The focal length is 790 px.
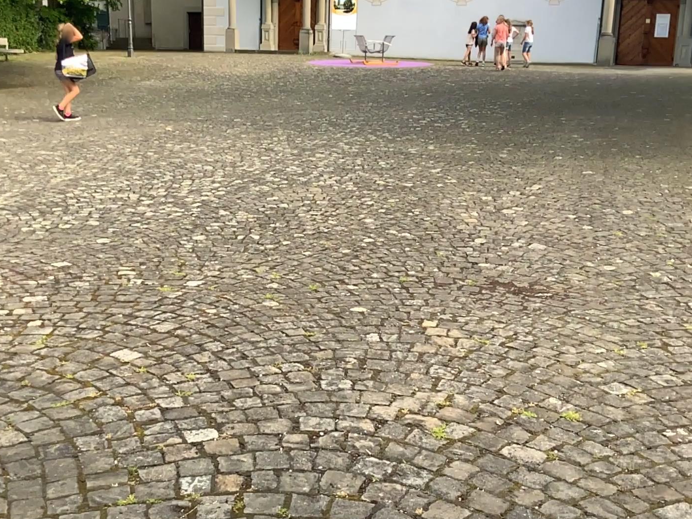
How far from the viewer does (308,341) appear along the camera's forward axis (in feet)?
10.5

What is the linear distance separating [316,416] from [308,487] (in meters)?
0.45

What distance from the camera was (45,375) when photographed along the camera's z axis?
273cm

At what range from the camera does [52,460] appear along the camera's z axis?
6.94 feet

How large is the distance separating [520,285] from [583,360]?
1.11m

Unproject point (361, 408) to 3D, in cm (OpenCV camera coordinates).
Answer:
(5, 48, 254)

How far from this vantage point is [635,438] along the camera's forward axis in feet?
7.86

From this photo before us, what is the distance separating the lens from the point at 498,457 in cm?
225

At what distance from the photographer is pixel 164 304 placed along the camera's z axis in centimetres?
364

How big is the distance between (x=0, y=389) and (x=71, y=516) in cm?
90

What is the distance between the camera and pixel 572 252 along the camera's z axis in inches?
192

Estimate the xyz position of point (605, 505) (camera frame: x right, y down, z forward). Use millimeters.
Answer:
(647, 612, 2003)

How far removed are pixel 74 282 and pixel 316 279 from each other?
1231mm

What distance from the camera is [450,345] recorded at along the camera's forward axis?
10.5 feet

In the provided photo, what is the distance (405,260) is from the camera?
181 inches

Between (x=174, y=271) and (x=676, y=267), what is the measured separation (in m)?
2.85

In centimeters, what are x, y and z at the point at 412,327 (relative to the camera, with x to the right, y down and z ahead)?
(29, 29, 343)
